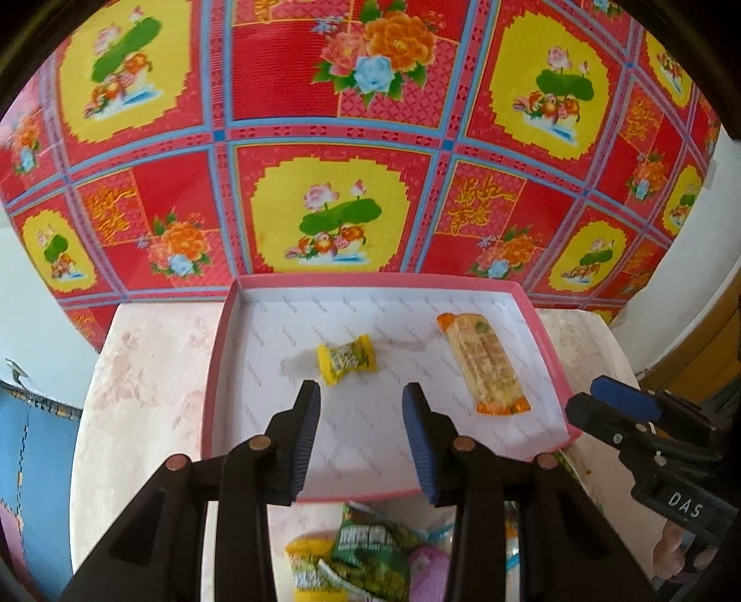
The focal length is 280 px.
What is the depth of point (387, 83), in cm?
12.3
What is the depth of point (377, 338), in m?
0.239
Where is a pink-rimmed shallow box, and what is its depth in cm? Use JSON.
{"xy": [211, 385], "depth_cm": 16.6}
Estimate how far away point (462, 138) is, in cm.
15.2
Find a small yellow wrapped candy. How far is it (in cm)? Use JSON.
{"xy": [345, 359], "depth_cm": 20.0}
